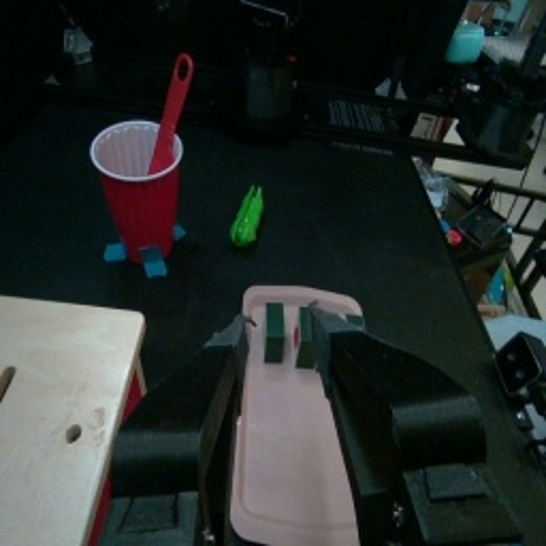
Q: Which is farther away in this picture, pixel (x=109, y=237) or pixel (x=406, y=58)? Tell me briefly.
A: Of the pair pixel (x=109, y=237) and pixel (x=406, y=58), the one farther out is pixel (x=406, y=58).
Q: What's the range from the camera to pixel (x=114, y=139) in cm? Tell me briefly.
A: From the viewpoint of this photo, pixel (x=114, y=139) is 37.1 cm away.
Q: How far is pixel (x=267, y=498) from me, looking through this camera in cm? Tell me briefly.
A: Measured from the camera, pixel (x=267, y=498) is 27.6 cm away.
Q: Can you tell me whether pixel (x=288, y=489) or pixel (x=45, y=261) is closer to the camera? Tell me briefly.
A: For pixel (x=288, y=489) versus pixel (x=45, y=261), closer to the camera is pixel (x=288, y=489).
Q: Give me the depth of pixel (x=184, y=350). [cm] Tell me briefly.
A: The camera is separated from pixel (x=184, y=350) by 34.9 cm.
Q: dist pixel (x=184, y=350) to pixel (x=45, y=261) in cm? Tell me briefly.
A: Taking depth into account, pixel (x=184, y=350) and pixel (x=45, y=261) are 19.6 cm apart.
